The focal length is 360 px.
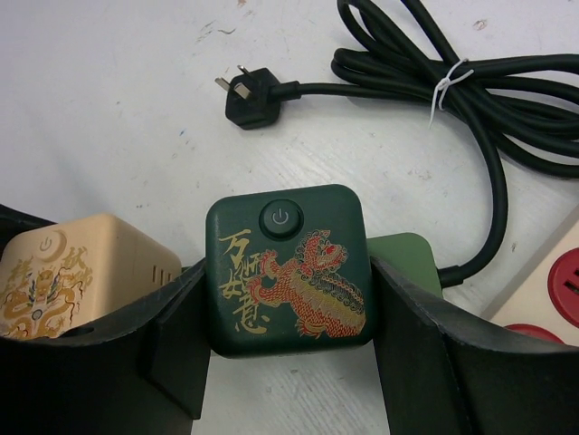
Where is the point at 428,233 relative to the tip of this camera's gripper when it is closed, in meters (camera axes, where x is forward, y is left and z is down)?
(0.050, -0.075, -0.012)

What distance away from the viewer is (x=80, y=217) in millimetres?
281

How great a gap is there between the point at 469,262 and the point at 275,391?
12.8cm

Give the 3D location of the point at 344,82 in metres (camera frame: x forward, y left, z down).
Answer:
(0.238, -0.032, -0.094)

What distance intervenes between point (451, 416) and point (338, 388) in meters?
0.135

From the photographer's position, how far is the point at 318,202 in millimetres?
124

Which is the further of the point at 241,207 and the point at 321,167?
the point at 321,167

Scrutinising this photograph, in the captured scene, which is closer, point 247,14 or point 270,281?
point 270,281

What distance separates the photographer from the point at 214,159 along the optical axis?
25.6 cm

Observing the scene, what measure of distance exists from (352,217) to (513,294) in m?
0.090

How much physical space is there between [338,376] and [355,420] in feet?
0.076

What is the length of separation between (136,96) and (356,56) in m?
0.188

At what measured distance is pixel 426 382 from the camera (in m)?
0.079

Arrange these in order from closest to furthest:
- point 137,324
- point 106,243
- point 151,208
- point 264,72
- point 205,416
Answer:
point 137,324, point 106,243, point 205,416, point 264,72, point 151,208

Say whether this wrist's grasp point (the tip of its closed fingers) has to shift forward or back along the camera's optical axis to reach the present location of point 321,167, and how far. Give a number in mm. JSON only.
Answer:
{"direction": "forward", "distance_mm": 80}

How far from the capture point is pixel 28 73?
35.0 cm

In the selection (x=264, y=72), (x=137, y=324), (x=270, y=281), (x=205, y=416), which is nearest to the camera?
(x=137, y=324)

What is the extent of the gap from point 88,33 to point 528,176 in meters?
0.391

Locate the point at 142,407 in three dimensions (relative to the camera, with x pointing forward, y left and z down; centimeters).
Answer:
(7.4, 3.3, 3.9)

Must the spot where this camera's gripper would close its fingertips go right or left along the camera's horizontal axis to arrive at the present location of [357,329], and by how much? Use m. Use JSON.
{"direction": "right", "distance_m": 0.020}

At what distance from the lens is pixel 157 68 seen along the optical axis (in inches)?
11.68

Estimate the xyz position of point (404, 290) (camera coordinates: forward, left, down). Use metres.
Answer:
(0.104, -0.032, 0.020)

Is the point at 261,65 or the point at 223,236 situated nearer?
the point at 223,236

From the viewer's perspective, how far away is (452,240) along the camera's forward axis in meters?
0.195

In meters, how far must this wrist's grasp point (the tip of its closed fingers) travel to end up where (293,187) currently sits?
0.092

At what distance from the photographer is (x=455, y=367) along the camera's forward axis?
65mm

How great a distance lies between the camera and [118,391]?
0.213ft
